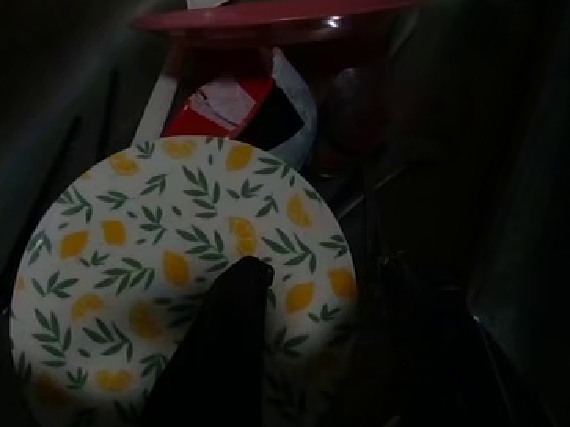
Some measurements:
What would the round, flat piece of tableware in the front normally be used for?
Serving food
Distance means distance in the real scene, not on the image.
how far between point x=525, y=338 and point x=333, y=109
About 32.3 centimeters.
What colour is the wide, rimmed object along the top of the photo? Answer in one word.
Red
Q: distance between the lemon-patterned plate seen at x=171, y=269 and point x=74, y=175?
About 13.3 centimeters.
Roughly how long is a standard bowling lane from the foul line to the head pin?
A standard bowling lane is about 18 metres (60 feet) from the foul line to the head pin.
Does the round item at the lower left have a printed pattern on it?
Yes, it does.
